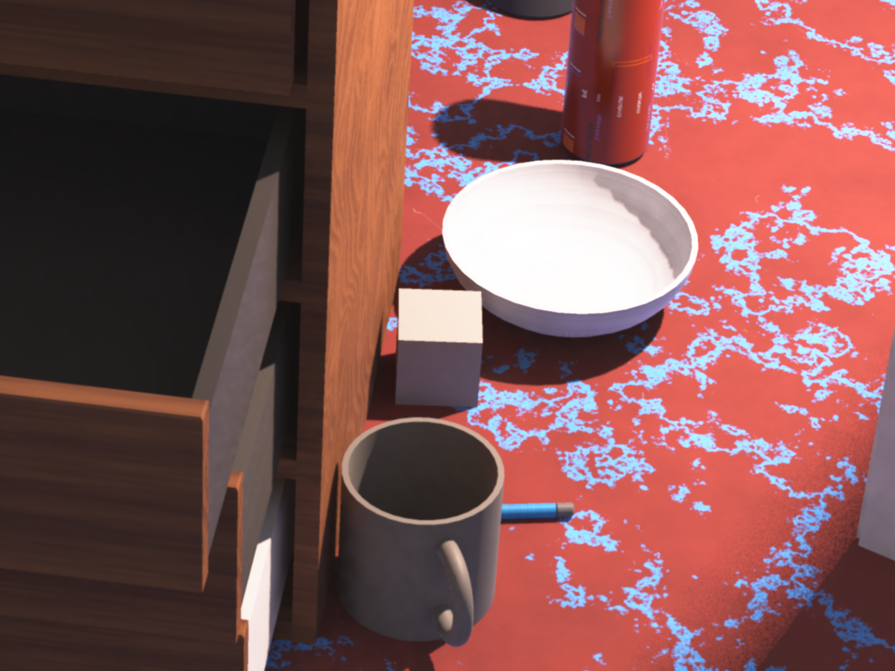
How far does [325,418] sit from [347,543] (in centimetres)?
9.7

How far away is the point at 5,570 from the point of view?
4.318 feet

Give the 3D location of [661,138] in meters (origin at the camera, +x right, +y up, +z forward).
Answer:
(0.129, 0.119, 1.852)

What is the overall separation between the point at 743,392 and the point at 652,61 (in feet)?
0.755

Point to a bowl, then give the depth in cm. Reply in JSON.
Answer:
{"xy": [569, 246], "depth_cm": 175.4}

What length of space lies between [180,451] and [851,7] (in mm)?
935

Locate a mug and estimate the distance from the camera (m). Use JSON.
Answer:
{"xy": [415, 557], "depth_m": 1.468}

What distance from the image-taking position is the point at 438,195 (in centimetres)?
179.4

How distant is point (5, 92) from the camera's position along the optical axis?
144.2 cm

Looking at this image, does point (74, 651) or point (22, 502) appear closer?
point (22, 502)

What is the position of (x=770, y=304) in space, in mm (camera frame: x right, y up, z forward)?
(182, 17, 1729)

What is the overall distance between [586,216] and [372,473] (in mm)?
296

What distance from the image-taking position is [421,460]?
1.529 metres

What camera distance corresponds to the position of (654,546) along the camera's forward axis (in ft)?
5.135

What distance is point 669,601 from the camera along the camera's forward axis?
1.534 m

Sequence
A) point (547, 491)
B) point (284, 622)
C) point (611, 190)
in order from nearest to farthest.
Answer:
point (284, 622), point (547, 491), point (611, 190)

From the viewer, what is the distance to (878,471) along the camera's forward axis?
1.540 m

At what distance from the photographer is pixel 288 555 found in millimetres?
1512

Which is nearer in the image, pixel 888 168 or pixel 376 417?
pixel 376 417
